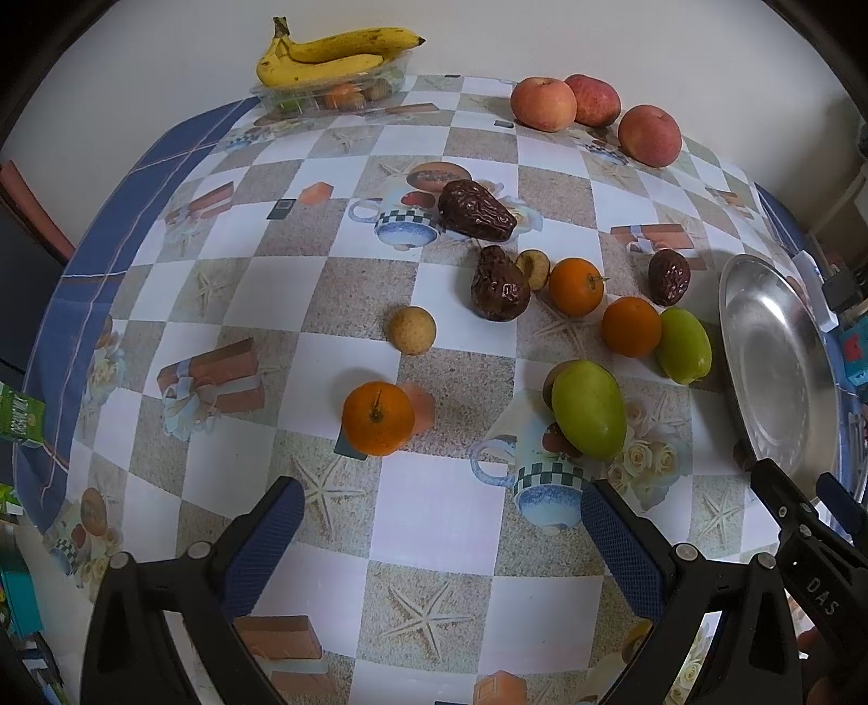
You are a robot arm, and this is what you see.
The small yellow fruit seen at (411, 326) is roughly 1.0 inches across.
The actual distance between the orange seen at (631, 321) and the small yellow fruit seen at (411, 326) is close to 5.0 inches.
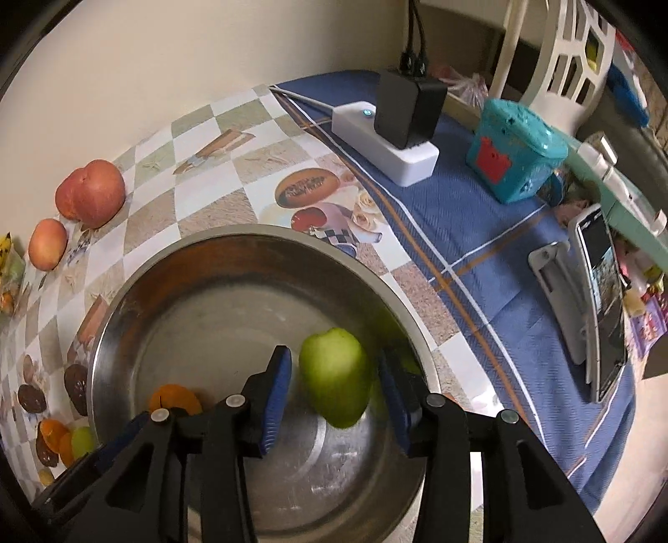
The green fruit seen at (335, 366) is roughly 1.4 inches across.
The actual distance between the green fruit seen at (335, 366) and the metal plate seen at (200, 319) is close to 4.2 inches.
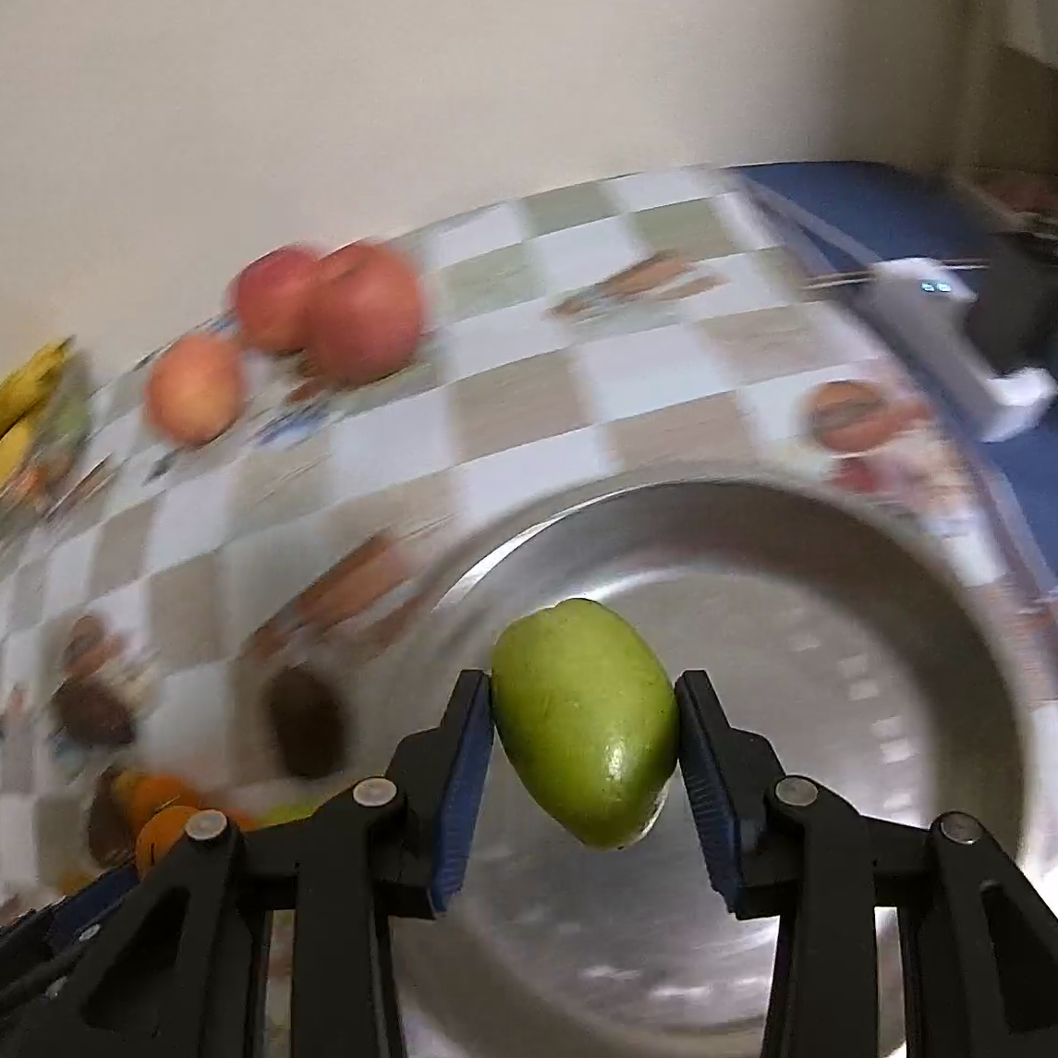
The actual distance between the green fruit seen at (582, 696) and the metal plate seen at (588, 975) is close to 5.3 inches.
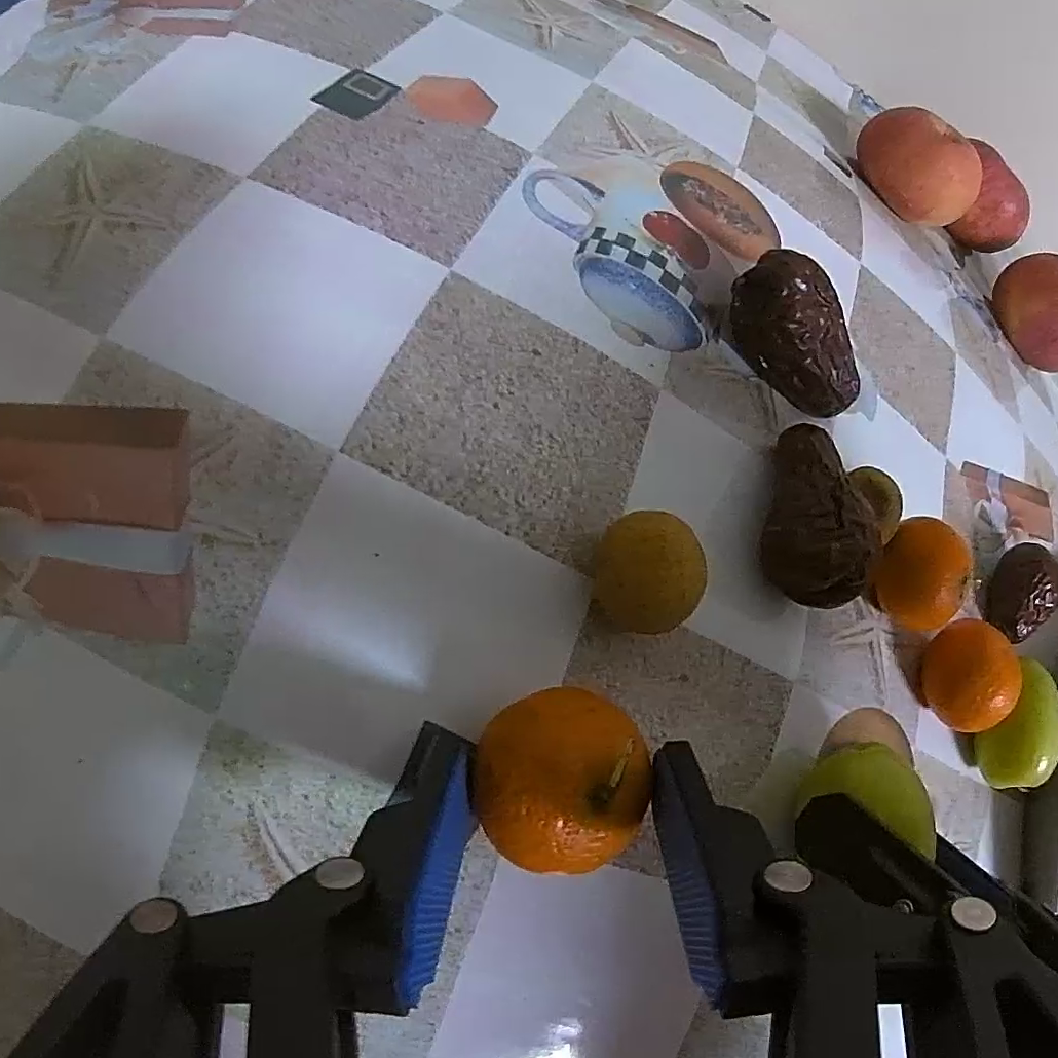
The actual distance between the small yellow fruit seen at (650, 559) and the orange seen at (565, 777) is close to 2.0 inches.
